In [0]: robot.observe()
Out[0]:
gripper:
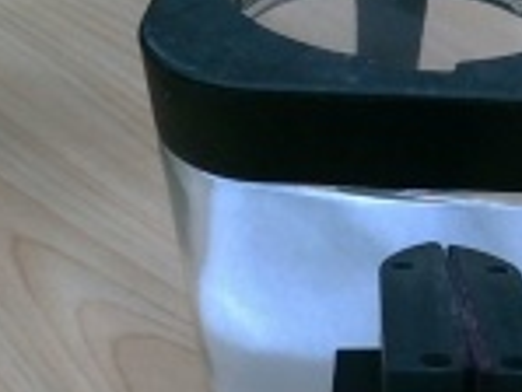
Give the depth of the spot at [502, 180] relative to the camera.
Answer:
The camera is 97 mm from the spot at [502, 180].
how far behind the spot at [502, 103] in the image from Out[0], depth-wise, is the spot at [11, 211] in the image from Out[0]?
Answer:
120 mm farther.
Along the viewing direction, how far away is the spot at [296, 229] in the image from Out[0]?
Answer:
111 mm, roughly.
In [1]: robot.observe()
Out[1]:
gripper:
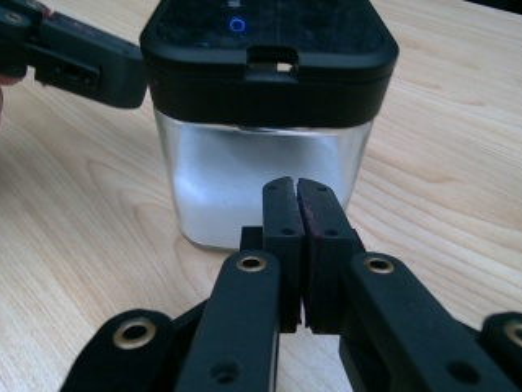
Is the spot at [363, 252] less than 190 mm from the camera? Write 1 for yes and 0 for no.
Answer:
1
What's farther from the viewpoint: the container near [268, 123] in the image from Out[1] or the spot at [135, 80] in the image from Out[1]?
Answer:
Looks like the spot at [135, 80] in the image from Out[1].
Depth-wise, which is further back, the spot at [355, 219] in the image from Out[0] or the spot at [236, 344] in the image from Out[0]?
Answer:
The spot at [236, 344] in the image from Out[0] is the more distant one.
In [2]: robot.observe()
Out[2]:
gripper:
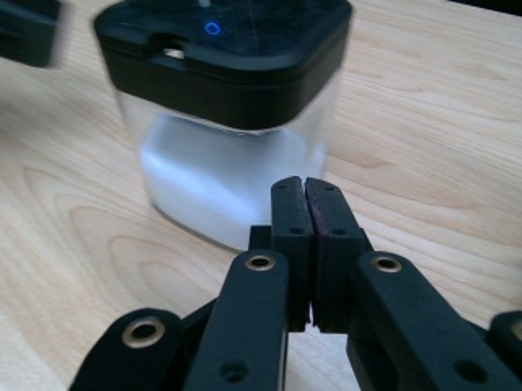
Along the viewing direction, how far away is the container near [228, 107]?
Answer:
Depth: 106 mm.
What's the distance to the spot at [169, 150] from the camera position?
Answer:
142 mm, roughly.
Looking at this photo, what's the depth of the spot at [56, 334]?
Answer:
Close to 130 mm.
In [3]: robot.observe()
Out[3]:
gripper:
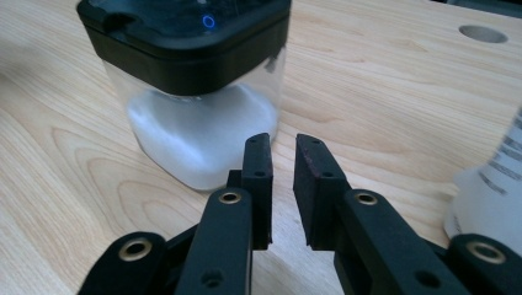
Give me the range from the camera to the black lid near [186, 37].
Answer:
It's 90 mm away.
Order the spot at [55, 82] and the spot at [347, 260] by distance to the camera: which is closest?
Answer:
The spot at [347, 260] is nearer.
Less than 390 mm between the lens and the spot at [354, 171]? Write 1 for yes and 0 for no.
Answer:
1
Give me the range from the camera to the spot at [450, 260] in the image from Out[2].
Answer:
Maybe 153 mm.
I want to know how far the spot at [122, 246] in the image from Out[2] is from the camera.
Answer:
It's roughly 157 mm from the lens.
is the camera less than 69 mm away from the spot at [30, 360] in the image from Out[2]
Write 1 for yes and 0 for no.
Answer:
0
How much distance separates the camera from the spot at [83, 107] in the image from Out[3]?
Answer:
Approximately 198 mm.
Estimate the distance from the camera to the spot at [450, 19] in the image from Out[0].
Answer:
Roughly 142 mm from the viewpoint.
